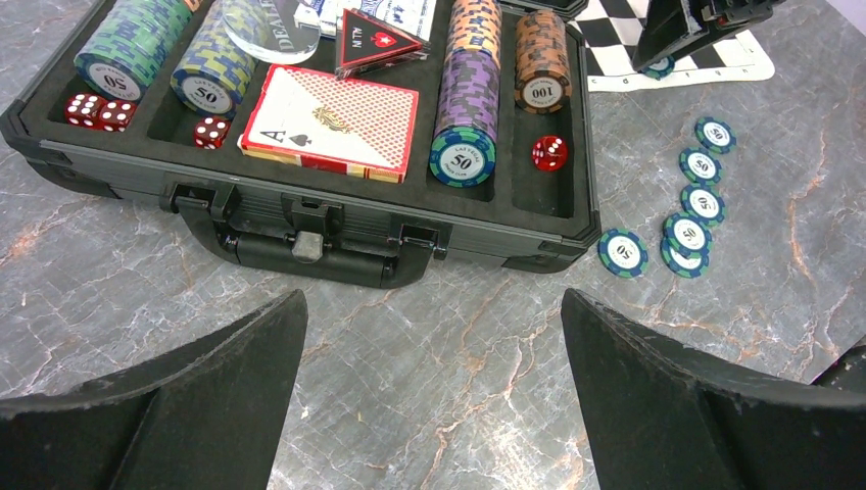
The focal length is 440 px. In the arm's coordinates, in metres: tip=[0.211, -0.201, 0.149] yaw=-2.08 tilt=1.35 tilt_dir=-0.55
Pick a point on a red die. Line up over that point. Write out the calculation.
Red die: at (548, 150)
Going straight down, the gripper lands at: (399, 375)
Error right in the image ≈ 0.090 m
Error up in the image ≈ 0.137 m
Image right, in the arm's axes = (cos(yaw), sin(yaw)) = (cos(-2.08), sin(-2.08)) = (-0.487, -0.873)
Image up, in the arm's axes = (-sin(yaw), cos(yaw)) = (0.873, -0.487)
Move = error right × image right + error up × image up = 0.090 × (-0.487, -0.873) + 0.137 × (0.873, -0.487) = (0.076, -0.145) m
Target = tip + move = (0.211, -0.201) + (0.076, -0.145) = (0.287, -0.346) m
Distance to move = √(0.076² + (-0.145)²) = 0.164 m
Lined up to begin with (within 0.02 m)? 0.164 ≥ 0.02, so no
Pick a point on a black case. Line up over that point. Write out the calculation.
Black case: at (304, 222)
Going straight down, the gripper lands at: (399, 375)
Error right in the image ≈ -0.060 m
Error up in the image ≈ 0.070 m
Image right, in the arm's axes = (cos(yaw), sin(yaw)) = (cos(-2.08), sin(-2.08)) = (-0.487, -0.873)
Image up, in the arm's axes = (-sin(yaw), cos(yaw)) = (0.873, -0.487)
Move = error right × image right + error up × image up = -0.060 × (-0.487, -0.873) + 0.070 × (0.873, -0.487) = (0.090, 0.018) m
Target = tip + move = (0.211, -0.201) + (0.090, 0.018) = (0.301, -0.183) m
Distance to move = √(0.090² + 0.018²) = 0.092 m
Lined up to begin with (within 0.02 m)? 0.092 ≥ 0.02, so no
